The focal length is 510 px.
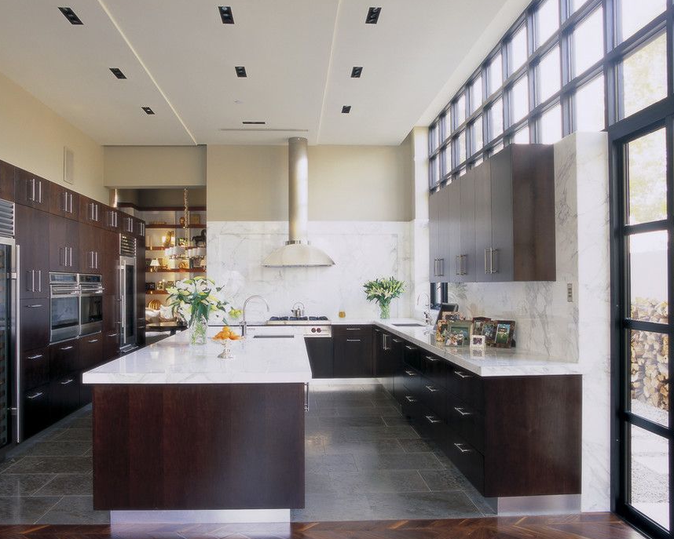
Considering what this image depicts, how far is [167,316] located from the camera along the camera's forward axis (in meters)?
8.32

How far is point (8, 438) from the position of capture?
3.89 meters

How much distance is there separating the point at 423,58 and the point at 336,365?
12.5 feet

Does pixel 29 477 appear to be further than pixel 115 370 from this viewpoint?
Yes

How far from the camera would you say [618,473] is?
297 cm

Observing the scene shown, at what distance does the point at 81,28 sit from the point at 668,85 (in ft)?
12.8

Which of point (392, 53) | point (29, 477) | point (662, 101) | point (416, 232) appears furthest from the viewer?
point (416, 232)

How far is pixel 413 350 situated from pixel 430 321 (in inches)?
52.4

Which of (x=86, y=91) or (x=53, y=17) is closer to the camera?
(x=53, y=17)

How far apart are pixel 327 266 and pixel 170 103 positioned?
2.94 m

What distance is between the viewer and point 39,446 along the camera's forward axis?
422 centimetres

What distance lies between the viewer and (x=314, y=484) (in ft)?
11.2

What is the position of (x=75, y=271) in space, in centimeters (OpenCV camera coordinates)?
(-269, 2, 514)

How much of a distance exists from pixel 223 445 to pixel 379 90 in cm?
387

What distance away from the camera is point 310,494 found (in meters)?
3.26

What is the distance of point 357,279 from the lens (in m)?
7.18

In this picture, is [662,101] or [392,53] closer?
[662,101]

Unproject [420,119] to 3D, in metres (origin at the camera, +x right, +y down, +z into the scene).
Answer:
(1.09, -1.96, 6.69)

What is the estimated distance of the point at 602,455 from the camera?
9.82 feet

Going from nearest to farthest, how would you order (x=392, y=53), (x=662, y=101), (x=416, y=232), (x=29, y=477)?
(x=662, y=101) < (x=29, y=477) < (x=392, y=53) < (x=416, y=232)

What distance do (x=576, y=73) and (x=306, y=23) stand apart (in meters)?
1.95

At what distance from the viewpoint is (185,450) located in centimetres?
284

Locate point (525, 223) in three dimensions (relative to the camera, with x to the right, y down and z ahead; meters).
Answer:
(1.21, -0.29, 3.32)
